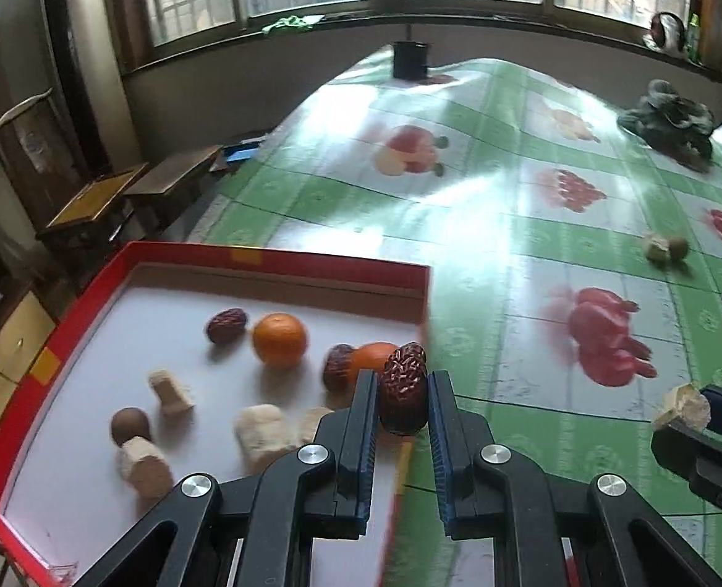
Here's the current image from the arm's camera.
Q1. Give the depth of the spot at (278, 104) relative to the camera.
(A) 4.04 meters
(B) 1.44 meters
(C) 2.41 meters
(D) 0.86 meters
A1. (B)

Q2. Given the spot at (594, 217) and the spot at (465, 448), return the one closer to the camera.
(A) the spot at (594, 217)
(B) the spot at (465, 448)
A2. (B)

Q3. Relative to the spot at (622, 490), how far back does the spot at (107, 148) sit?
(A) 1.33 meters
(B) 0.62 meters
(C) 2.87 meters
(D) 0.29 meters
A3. (A)

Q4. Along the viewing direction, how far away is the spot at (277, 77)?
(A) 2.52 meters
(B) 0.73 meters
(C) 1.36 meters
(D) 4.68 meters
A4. (C)

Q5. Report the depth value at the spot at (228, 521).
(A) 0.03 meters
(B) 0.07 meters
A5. (B)

